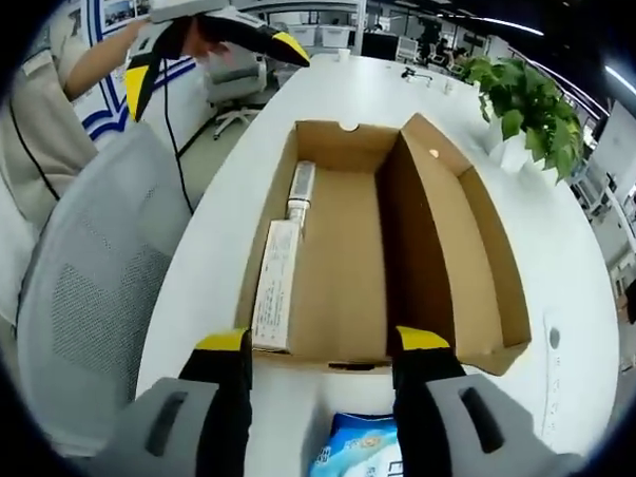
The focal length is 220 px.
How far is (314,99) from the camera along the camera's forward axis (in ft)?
1.768

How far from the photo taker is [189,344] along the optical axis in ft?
0.638

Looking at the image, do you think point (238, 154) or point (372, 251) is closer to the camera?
point (372, 251)

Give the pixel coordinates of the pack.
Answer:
[358, 459]

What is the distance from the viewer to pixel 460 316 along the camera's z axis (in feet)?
0.452

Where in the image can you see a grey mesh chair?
(89, 290)

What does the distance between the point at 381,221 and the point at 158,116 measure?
1.846m

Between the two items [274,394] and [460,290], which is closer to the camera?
[460,290]

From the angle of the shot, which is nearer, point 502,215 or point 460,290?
point 460,290

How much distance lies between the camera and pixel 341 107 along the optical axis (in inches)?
20.10

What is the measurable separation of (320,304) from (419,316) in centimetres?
10.1

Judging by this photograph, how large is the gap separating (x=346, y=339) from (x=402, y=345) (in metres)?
0.132

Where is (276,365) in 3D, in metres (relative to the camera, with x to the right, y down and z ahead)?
(-0.041, 0.125, 0.190)

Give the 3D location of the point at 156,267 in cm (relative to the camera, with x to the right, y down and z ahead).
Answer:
(-23.2, 4.3, 25.6)

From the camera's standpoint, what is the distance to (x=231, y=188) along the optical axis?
1.069 feet

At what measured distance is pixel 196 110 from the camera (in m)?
1.619

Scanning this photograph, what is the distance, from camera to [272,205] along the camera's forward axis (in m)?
0.216

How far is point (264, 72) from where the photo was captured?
57.06 inches

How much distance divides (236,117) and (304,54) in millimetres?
2093

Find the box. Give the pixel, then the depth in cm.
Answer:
(342, 248), 26.6 cm
